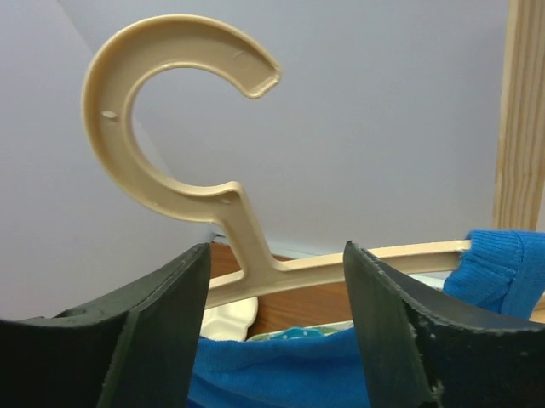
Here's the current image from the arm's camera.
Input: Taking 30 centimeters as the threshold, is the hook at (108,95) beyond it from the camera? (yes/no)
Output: No
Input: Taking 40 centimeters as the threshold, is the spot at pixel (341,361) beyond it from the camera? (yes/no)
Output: No
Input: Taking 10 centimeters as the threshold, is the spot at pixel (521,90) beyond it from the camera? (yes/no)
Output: Yes
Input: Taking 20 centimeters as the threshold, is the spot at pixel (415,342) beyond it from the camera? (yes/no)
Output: No
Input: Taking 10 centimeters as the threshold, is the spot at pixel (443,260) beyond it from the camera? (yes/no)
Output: Yes
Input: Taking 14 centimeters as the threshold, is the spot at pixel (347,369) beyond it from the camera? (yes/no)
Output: Yes
